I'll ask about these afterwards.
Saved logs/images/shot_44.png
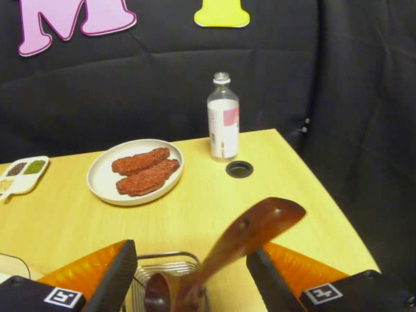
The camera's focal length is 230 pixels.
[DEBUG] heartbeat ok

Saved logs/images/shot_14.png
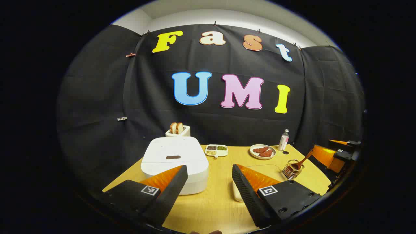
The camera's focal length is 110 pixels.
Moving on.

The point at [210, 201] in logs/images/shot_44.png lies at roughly 36.8 centimeters from the camera.
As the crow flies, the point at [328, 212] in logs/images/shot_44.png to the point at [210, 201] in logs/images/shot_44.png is 19.9 centimeters.
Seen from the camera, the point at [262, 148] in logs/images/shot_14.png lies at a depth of 69.1 centimeters.
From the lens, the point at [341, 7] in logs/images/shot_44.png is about 45.3 centimeters away.
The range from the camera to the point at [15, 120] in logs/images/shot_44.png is 50.6 centimeters.
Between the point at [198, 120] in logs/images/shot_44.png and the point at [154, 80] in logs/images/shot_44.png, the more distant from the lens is the point at [198, 120] in logs/images/shot_44.png.
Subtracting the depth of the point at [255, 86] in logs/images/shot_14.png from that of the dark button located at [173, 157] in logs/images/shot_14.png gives -42.5 centimeters.
